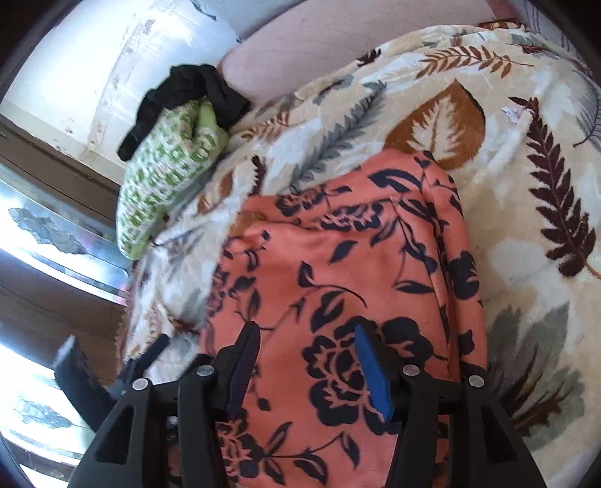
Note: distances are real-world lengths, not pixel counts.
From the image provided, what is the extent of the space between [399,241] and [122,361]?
79.4cm

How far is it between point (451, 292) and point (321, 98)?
380mm

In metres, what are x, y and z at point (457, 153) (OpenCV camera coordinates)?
(0.144, -0.105, 0.164)

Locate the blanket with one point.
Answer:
(526,210)

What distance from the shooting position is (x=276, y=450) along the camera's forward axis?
0.366 feet

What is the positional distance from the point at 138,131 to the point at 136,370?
0.584 metres

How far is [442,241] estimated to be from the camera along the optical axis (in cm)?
11.7

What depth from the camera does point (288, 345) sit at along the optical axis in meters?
0.141

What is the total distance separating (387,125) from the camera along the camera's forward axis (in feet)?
0.741

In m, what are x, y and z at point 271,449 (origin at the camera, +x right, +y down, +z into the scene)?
(-0.021, 0.120, 0.113)

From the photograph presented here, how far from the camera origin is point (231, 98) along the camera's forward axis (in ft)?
1.296

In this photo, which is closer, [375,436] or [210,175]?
[375,436]

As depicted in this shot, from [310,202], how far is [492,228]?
17.0 cm

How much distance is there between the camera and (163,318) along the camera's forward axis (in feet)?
1.240

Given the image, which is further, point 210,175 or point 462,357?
point 210,175

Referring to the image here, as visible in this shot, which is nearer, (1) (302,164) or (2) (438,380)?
(2) (438,380)

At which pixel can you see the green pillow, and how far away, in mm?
(165, 180), 437 mm

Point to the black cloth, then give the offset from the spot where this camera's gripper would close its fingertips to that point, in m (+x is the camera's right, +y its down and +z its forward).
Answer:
(187,98), offset (-0.305, -0.468, 0.295)

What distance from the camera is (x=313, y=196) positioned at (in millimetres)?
227

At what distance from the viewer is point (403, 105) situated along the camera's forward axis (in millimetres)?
219
